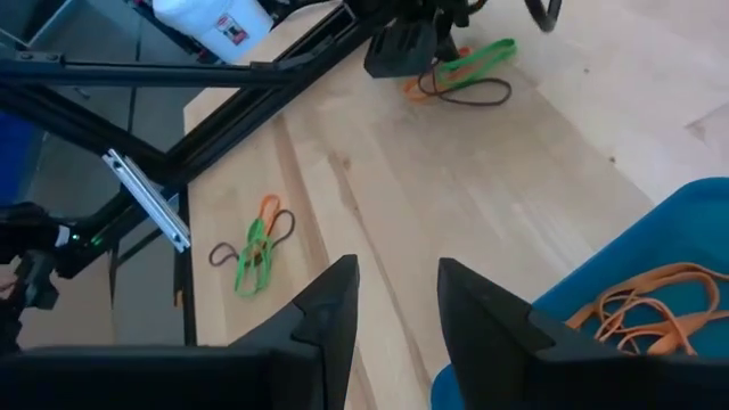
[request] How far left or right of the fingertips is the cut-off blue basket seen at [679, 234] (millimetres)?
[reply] right by 162 millimetres
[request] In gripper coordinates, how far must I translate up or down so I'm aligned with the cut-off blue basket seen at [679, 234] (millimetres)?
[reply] down by 29 millimetres
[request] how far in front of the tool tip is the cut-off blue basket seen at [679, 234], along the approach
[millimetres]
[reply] 88 millimetres
